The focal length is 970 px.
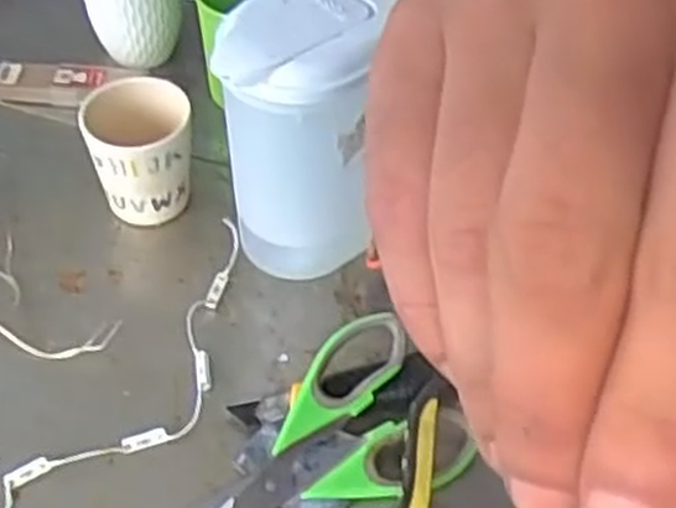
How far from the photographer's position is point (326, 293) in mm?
669

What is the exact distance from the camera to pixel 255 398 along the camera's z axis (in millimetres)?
608

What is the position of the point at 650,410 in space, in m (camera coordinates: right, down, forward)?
(0.044, 0.022, 0.137)

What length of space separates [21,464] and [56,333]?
0.10 m

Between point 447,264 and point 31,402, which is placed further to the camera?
point 31,402

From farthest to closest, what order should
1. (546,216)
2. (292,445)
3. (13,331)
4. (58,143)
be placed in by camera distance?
1. (58,143)
2. (13,331)
3. (292,445)
4. (546,216)

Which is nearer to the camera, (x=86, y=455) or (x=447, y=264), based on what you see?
(x=447, y=264)

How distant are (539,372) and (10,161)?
683 millimetres

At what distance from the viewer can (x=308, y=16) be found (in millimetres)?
563

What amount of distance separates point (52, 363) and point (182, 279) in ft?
0.34

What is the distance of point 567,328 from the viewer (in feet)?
0.45

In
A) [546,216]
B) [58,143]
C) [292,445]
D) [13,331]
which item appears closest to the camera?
[546,216]

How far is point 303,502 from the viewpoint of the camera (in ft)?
1.82

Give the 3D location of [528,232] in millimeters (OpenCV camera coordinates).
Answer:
(27, -3, 137)

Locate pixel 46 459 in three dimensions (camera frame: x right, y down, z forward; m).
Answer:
(-0.172, 0.121, 0.573)

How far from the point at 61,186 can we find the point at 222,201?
0.12 metres

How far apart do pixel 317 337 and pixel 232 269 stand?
83mm

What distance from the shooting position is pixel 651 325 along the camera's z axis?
0.443 feet

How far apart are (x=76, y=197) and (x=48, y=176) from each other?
0.123 feet

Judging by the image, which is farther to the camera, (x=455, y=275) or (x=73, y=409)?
(x=73, y=409)

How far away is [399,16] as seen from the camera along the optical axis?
171 millimetres

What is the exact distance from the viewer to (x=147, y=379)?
0.61 m

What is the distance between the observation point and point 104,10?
778 millimetres
